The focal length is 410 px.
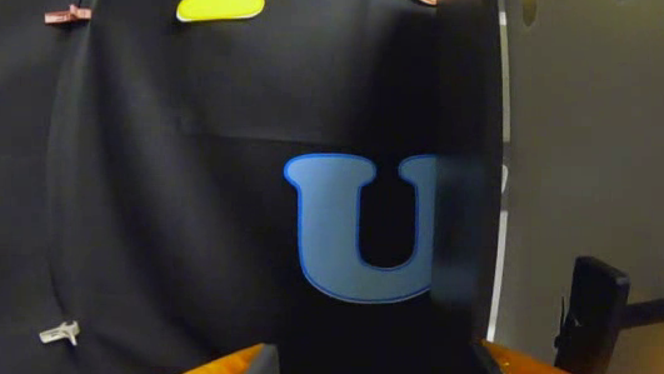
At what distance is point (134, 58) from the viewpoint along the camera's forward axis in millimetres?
687

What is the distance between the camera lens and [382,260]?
0.663 meters

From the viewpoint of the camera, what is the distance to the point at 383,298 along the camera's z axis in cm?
65.9

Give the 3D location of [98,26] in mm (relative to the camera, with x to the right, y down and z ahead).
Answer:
(-512, -371, 683)

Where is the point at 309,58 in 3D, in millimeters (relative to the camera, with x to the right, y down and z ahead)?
(-43, -255, 668)

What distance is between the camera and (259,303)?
27.34 inches

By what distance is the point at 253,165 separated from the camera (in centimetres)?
68.6

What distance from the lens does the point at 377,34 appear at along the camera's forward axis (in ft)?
2.136

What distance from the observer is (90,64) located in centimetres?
68.7

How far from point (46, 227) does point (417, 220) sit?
71.5 cm

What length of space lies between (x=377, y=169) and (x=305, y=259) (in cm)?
21.2

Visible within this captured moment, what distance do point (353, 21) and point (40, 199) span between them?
715 mm

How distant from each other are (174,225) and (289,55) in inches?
15.99

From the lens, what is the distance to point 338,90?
66.4 cm

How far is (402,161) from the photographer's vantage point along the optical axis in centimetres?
65.1

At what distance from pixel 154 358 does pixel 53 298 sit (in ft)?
0.827

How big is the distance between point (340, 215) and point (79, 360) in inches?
27.30

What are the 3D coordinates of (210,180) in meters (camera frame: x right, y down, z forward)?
(-0.217, -0.010, 0.692)
